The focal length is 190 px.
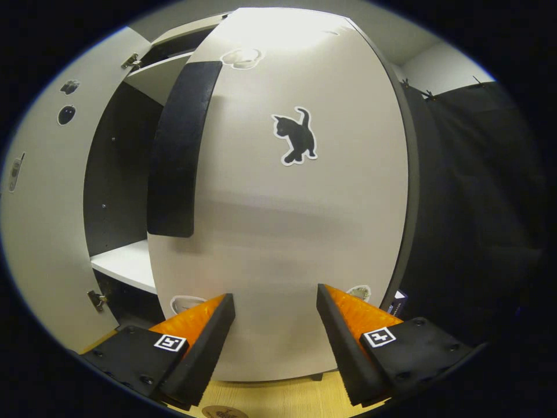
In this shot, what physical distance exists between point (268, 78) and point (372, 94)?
0.376 ft

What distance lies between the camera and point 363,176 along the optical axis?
0.152m

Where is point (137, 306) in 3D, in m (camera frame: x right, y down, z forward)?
(-0.354, 0.277, 0.297)

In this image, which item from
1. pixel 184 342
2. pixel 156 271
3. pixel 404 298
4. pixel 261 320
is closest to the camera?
pixel 184 342

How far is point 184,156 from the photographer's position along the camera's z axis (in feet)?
0.336

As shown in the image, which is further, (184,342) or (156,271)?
(156,271)

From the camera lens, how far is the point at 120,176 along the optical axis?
27.6cm

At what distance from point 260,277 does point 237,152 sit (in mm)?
118

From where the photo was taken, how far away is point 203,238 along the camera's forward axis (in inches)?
5.37

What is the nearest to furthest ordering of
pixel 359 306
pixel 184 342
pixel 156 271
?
pixel 184 342, pixel 359 306, pixel 156 271

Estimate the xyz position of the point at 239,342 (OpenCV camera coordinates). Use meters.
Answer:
(-0.042, 0.169, 0.151)

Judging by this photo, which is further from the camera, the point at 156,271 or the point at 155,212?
the point at 156,271

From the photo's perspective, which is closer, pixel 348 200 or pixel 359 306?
pixel 359 306

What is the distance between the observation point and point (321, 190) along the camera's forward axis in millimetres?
147

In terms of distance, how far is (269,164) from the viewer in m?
0.139

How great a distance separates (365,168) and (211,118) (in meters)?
0.142

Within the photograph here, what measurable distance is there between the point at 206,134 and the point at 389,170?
17.1 centimetres

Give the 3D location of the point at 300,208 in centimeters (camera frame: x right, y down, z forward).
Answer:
(1.7, -0.1, 14.6)

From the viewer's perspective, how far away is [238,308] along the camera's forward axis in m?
0.146

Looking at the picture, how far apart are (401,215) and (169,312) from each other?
267 mm

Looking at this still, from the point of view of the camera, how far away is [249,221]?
14.1 cm

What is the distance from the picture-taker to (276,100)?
0.134m

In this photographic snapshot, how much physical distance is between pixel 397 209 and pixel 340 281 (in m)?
0.101
